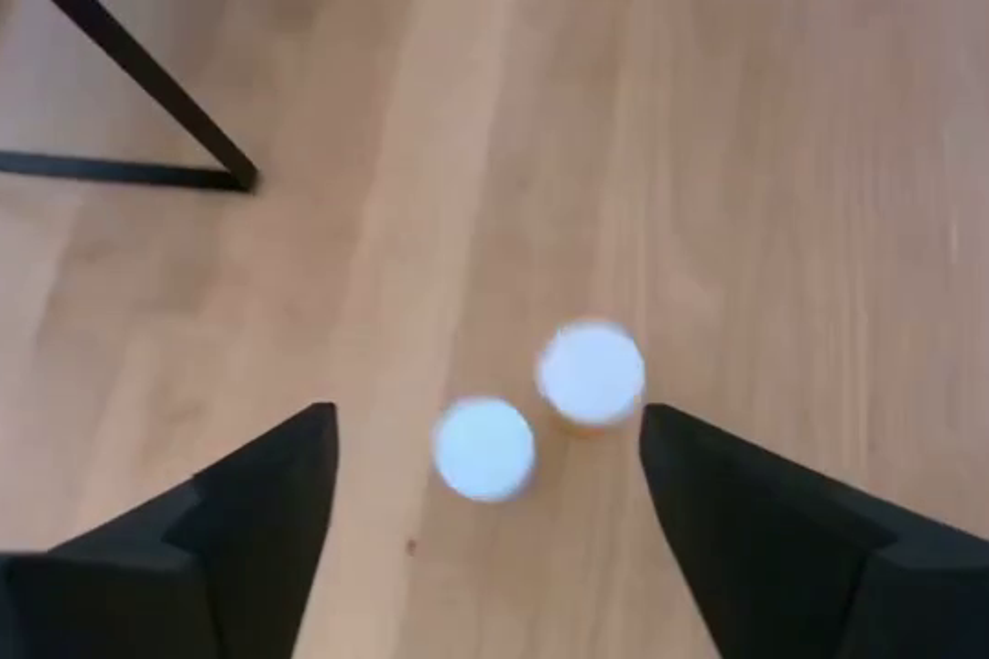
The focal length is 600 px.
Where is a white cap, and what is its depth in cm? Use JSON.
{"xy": [484, 429], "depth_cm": 15.2}
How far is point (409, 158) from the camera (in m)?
0.246
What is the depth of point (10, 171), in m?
0.286
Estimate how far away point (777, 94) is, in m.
0.222
